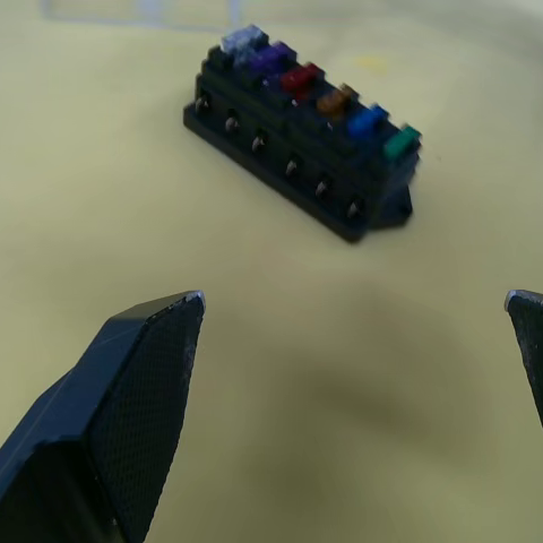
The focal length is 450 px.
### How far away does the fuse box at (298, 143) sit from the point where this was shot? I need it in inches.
7.1 in

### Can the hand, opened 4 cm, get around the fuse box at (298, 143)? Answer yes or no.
no

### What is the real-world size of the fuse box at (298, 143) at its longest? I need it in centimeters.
10.8 cm

